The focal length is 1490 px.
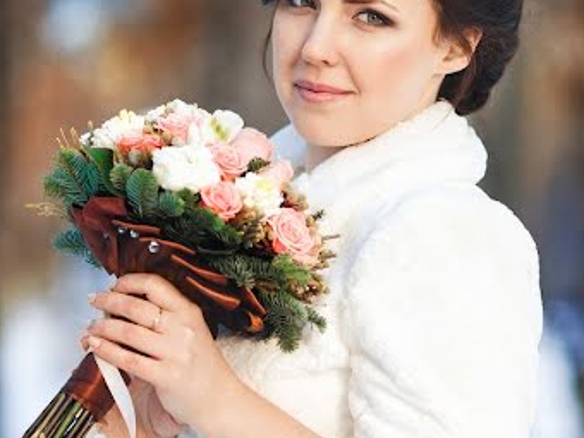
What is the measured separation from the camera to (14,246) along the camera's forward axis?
1140 inches

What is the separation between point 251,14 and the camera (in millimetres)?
17754

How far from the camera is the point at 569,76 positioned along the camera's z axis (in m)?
13.9

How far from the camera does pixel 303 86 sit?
223 centimetres

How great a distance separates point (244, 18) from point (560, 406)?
6643mm

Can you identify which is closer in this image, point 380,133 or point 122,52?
point 380,133

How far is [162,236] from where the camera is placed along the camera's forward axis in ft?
6.68

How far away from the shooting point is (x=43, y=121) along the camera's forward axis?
29117 millimetres

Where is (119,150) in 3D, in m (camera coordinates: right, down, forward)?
(-0.24, -0.10, 2.09)

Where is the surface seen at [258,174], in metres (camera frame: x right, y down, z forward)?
(-0.05, -0.06, 2.03)

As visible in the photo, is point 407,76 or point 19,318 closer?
point 407,76

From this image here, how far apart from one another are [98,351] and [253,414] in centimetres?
23

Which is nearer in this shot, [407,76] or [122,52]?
[407,76]

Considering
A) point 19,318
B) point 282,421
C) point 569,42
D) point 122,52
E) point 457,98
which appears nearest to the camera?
point 282,421

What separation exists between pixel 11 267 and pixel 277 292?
92.4 ft

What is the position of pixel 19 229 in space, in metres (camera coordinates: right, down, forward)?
(-5.05, 0.19, 27.55)

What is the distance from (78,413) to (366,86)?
631 millimetres

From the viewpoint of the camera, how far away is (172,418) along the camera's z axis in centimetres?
216

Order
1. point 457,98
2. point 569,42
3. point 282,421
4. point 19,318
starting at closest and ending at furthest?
point 282,421, point 457,98, point 569,42, point 19,318

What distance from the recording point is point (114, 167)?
2.06 meters

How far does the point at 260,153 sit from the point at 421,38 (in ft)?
1.06

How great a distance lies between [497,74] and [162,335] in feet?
2.50

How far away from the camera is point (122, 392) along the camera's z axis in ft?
6.78
